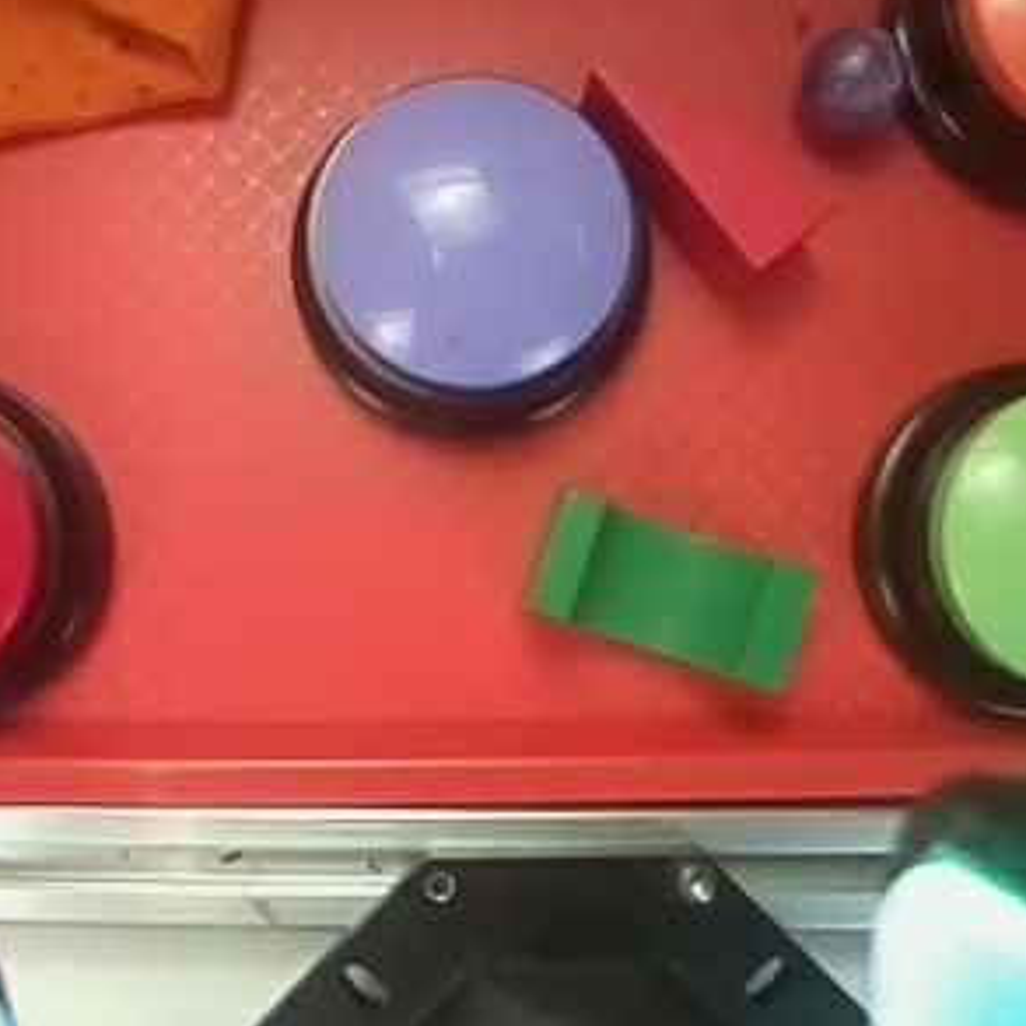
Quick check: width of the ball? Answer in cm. It's about 2.4 centimetres across.
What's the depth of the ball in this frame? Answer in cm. Looks like 27.5 centimetres.
